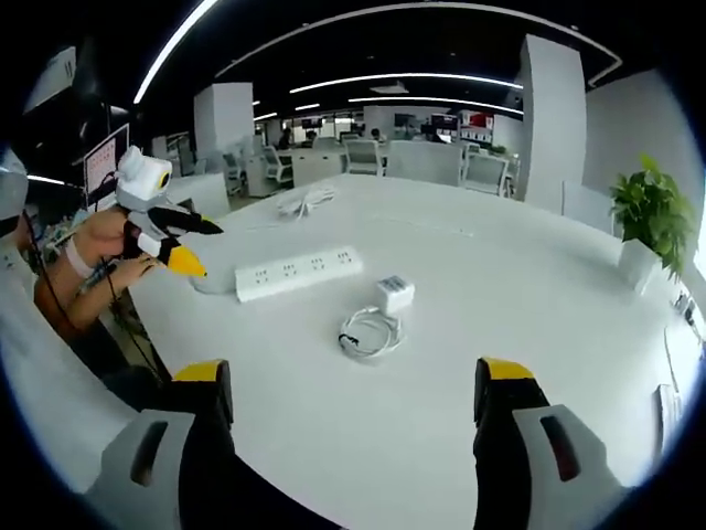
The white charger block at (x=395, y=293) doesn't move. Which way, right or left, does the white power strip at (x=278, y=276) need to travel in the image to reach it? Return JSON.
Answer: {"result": "right"}
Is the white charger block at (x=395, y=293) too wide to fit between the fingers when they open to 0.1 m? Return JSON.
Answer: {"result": false}
